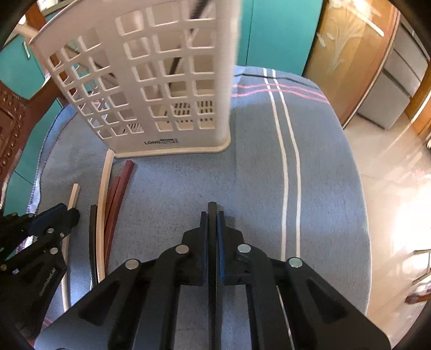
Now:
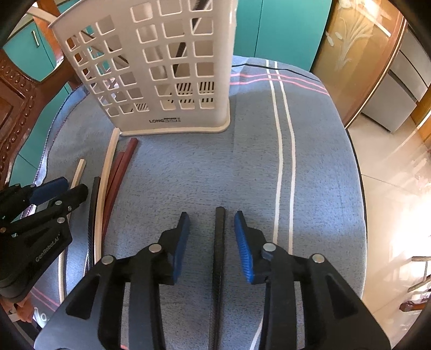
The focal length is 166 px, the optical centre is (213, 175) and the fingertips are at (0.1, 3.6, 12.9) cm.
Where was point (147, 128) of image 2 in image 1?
[143, 149]
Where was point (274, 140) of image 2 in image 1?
[277, 157]
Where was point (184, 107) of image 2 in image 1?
[182, 128]
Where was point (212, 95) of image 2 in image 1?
[212, 115]
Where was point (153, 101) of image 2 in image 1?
[147, 122]
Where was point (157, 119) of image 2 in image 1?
[152, 141]
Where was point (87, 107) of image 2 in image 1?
[78, 125]
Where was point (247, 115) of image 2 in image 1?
[248, 130]
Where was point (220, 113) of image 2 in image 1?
[220, 132]
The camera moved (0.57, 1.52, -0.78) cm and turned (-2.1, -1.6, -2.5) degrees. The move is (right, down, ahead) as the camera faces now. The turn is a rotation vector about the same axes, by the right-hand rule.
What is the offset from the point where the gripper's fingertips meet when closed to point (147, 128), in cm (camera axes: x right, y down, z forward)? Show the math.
Same point in image 1: (143, 149)
Lens distortion: too large to triangulate
Depth by eye ~ 14.9 cm
Right of the camera ~ -6.5 cm
Down from the camera ~ -4.6 cm
Offset = (right, down, depth) - fingertips = (-6.5, -4.6, 14.9) - (0.1, 3.6, 12.9) = (-6.6, -8.2, 2.0) cm
Would the fingertips close on that exact spot? no
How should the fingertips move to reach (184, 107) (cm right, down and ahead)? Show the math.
Same point in image 1: (182, 128)
Lens distortion: too large to triangulate
Depth by eye ~ 13.2 cm
Right of the camera ~ -2.5 cm
Down from the camera ~ -5.8 cm
Offset = (right, down, depth) - fingertips = (-2.5, -5.8, 13.2) - (0.1, 3.6, 12.9) = (-2.6, -9.4, 0.3) cm
Would the fingertips close on that exact spot? no
